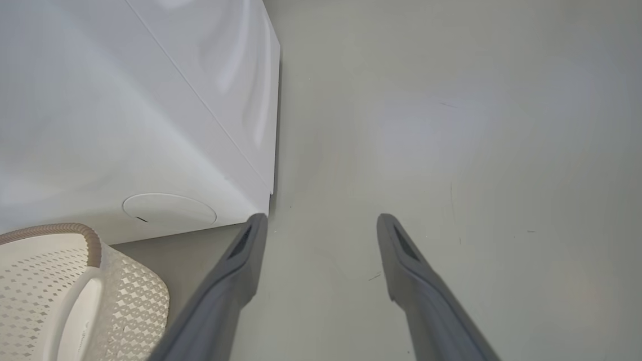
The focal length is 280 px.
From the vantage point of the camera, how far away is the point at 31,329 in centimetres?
37.9

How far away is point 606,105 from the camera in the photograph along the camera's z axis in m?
0.349

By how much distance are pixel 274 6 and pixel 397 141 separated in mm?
614

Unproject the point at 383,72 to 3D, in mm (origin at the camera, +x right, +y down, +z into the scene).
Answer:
(112, -195, 497)

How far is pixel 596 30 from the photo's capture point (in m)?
0.419

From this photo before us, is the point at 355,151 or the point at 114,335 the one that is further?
the point at 355,151

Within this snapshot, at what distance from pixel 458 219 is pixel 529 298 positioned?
0.099 metres

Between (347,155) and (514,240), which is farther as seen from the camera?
(347,155)

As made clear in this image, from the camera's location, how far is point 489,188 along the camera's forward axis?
0.334m

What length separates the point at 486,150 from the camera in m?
0.362

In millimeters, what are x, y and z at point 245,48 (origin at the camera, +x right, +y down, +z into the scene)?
(-107, -188, 385)

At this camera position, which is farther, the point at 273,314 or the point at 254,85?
the point at 254,85

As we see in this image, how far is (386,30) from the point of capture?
0.565m

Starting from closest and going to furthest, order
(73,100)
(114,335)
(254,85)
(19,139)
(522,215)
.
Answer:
(73,100)
(19,139)
(114,335)
(522,215)
(254,85)

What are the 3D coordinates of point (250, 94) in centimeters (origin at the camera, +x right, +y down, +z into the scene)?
(-9.7, -11.8, 37.4)

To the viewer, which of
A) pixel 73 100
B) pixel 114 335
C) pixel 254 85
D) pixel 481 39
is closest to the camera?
pixel 73 100

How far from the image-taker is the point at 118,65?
169 mm

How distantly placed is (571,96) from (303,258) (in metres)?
0.420

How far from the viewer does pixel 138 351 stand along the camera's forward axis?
0.292m

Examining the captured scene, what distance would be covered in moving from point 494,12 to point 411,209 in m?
0.438

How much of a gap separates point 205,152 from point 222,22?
0.183 meters

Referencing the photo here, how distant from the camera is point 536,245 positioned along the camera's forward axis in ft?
0.948

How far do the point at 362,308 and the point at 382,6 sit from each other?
635 mm
